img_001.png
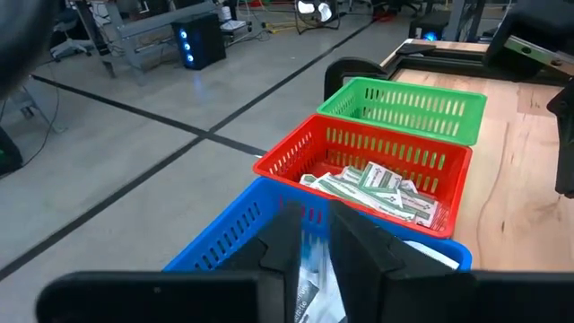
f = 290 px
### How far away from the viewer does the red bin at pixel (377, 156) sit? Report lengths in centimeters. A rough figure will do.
29

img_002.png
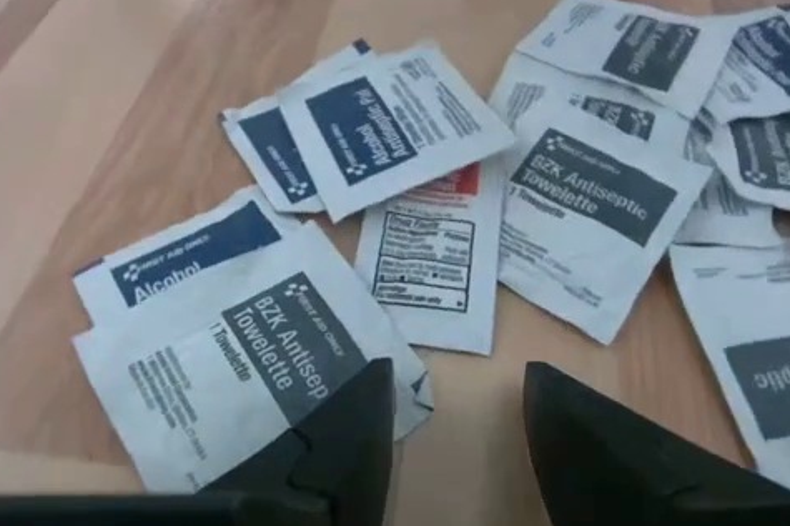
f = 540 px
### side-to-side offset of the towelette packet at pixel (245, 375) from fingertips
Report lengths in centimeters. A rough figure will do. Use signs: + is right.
-4

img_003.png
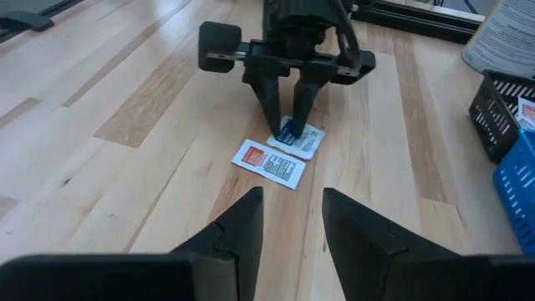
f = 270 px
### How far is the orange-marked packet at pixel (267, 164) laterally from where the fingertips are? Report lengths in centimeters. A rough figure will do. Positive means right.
-1

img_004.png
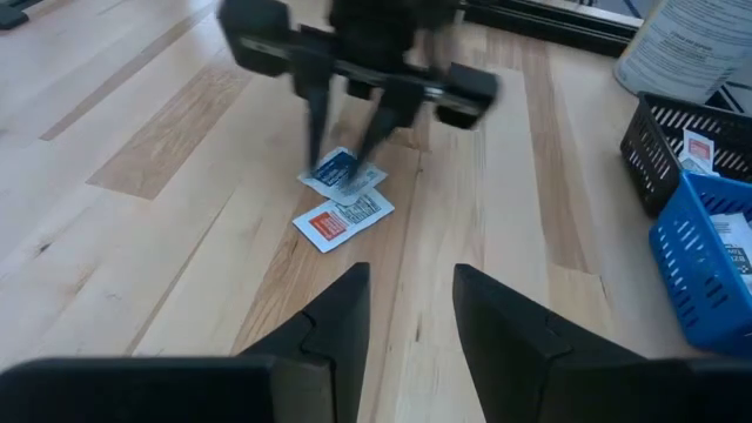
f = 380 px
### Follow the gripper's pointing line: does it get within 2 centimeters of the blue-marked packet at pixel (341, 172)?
no

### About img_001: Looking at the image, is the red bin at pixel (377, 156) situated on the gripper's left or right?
right

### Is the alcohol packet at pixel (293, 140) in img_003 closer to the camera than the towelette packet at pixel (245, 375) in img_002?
no

